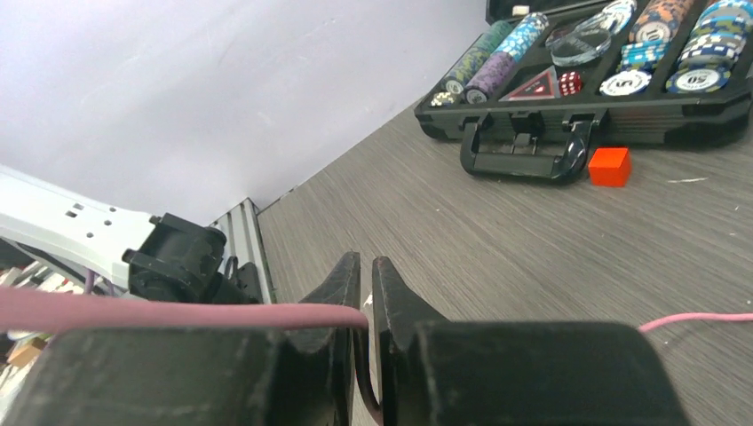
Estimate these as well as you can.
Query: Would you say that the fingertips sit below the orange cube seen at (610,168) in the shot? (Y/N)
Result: Y
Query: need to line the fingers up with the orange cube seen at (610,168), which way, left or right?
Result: right
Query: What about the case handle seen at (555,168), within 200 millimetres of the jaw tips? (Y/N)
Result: N
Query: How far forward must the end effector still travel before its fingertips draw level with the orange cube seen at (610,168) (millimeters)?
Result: 158 millimetres
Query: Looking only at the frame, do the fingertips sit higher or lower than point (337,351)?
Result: higher
